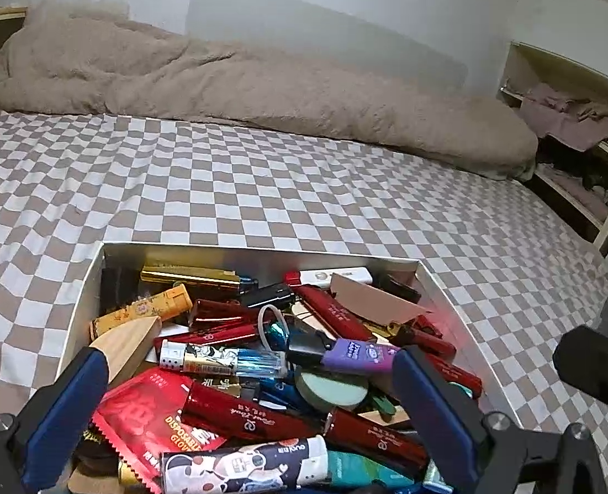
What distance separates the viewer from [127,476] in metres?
0.116

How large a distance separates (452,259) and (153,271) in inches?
20.84

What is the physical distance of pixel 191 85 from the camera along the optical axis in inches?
31.30

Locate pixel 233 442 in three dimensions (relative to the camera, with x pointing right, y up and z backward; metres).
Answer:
(-0.034, -0.103, -0.155)

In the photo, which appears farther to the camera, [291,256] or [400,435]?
[291,256]

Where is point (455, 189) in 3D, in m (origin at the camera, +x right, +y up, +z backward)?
(0.447, 0.163, -0.910)

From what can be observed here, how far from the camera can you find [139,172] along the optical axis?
0.534 m

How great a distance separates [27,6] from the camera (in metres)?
0.611

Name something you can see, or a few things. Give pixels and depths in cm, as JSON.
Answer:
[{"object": "white box", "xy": [86, 293], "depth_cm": 19.8}, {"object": "checkered bedsheet", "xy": [30, 205], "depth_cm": 38.0}, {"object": "long shiny red tube", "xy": [283, 419], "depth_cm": 17.0}, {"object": "beige duvet", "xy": [250, 94], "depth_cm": 84.9}]

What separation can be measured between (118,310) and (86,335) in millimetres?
31

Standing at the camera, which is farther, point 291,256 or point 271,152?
point 271,152

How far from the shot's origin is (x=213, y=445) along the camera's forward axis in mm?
147

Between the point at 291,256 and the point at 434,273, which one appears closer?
the point at 291,256

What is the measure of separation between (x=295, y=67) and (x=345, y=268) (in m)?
0.827

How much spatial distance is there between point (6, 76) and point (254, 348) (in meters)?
0.983

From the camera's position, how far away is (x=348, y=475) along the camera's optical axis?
152 mm

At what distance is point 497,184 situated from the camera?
1.096 meters

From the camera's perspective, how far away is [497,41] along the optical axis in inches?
46.83
